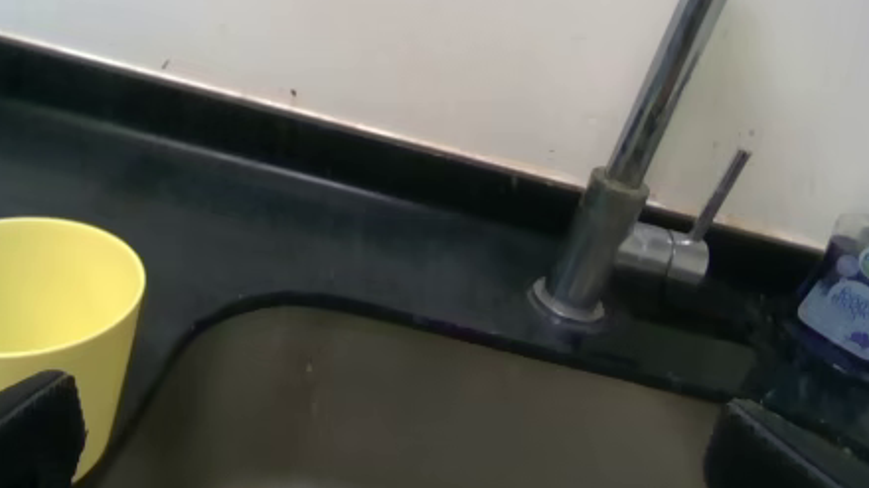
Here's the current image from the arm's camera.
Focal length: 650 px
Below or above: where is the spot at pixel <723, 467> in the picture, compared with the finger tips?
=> below
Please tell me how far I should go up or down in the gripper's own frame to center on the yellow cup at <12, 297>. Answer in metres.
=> down: 0.088
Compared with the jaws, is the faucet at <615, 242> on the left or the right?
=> right
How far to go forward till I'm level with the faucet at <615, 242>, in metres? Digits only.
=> 0.255
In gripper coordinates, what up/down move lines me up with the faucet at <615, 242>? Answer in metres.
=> down: 0.133
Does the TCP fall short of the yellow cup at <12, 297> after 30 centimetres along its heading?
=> no
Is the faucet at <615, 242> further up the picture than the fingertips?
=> yes
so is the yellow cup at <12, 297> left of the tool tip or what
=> yes
